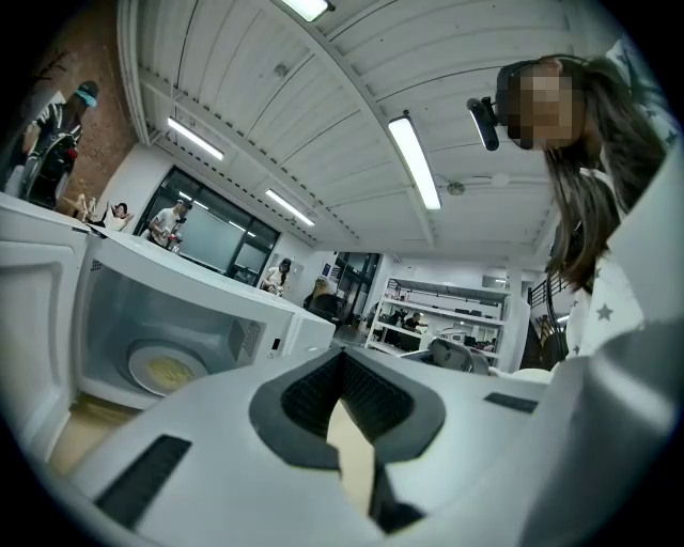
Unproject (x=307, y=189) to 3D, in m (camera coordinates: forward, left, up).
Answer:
(2.905, 0.679, 1.623)

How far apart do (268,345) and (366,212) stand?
3130 mm

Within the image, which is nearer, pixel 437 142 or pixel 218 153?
pixel 437 142

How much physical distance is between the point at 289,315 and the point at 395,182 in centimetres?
244.0

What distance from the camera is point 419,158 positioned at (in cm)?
130.2

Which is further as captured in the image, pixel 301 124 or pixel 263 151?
pixel 263 151

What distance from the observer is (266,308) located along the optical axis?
0.260 metres

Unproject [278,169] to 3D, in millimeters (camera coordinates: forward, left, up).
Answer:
(2475, 1133, 1843)

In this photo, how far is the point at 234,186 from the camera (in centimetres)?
323.1

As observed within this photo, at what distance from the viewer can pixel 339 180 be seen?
7.939 feet

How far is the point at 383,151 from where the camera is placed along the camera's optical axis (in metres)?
1.681

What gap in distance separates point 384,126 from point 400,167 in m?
0.526

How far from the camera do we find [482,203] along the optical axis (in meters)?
1.751

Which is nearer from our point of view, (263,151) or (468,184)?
(468,184)

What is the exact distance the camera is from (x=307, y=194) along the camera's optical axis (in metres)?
3.029

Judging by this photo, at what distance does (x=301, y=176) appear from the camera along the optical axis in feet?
8.498

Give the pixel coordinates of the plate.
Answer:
(165, 372)

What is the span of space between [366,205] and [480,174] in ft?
6.224
